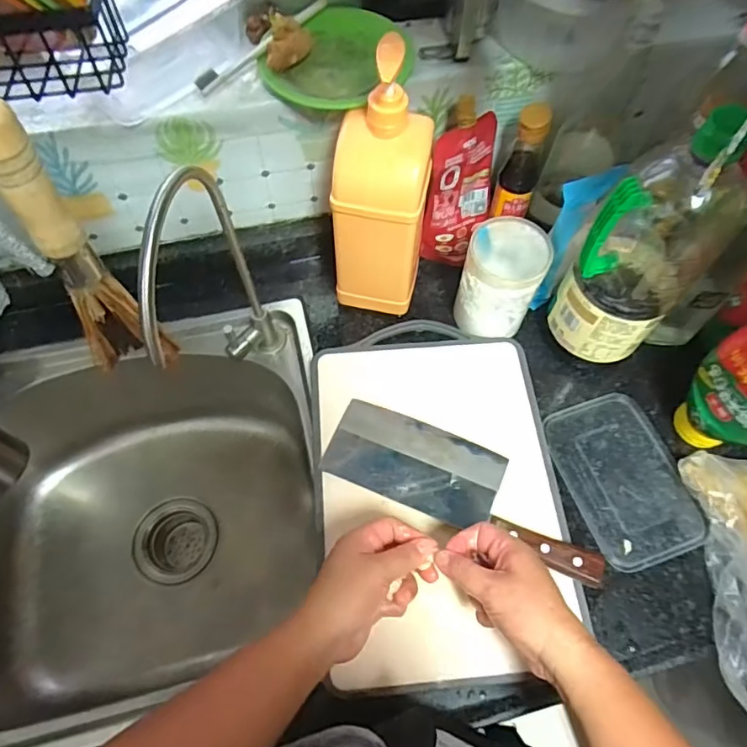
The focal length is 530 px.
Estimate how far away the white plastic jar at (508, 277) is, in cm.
58.8
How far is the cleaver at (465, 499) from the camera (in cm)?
51.3
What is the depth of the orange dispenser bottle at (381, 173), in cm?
52.9
